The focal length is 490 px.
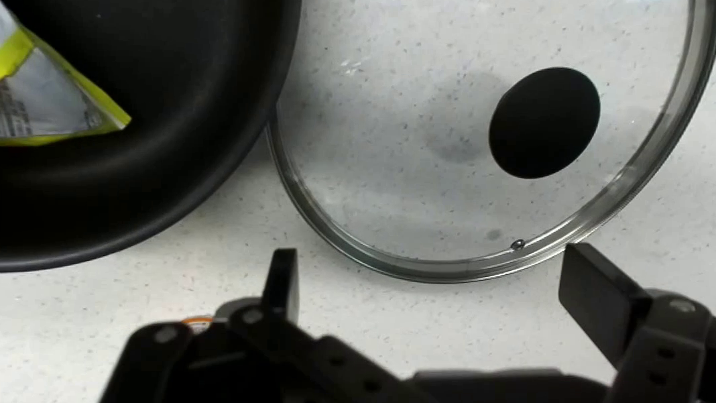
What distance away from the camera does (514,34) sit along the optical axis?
0.293 m

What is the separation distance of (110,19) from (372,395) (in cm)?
23.7

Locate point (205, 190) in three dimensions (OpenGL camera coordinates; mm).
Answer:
(-74, 6, -234)

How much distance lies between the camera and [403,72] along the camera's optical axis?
29.0 centimetres

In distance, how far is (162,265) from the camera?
1.044 ft

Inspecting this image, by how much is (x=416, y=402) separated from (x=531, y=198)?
301 mm

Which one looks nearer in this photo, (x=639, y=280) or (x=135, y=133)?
(x=135, y=133)

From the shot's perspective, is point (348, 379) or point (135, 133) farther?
point (135, 133)

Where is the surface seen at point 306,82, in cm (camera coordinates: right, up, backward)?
(-3.0, 6.8, -28.0)

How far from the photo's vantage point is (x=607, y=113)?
0.333 meters

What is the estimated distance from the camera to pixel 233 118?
9.41 inches

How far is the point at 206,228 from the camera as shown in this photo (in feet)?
1.026

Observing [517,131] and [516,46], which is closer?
[517,131]

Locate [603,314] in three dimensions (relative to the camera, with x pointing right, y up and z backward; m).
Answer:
(0.068, -0.031, -0.137)

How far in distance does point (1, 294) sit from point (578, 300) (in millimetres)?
334

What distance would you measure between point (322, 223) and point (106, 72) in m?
0.152

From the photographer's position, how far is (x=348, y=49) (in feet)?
0.906

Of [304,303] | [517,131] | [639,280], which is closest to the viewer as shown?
[517,131]

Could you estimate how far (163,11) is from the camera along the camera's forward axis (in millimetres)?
243

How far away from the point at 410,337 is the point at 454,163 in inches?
6.12

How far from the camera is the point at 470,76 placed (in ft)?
0.983

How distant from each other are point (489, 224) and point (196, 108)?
0.216m

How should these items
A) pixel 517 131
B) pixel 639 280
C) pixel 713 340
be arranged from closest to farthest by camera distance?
1. pixel 713 340
2. pixel 517 131
3. pixel 639 280
